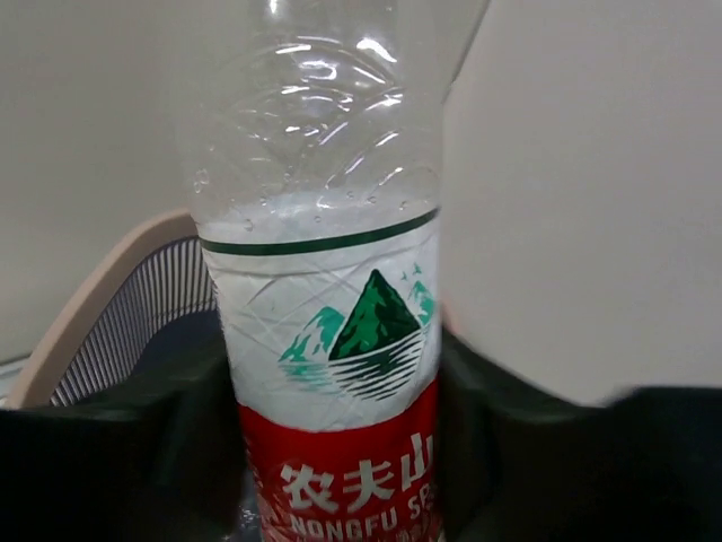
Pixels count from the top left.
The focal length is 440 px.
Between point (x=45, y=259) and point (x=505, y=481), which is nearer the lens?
point (x=505, y=481)
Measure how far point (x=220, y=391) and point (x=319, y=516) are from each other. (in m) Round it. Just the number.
0.04
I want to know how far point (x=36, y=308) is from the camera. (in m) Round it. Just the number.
0.48
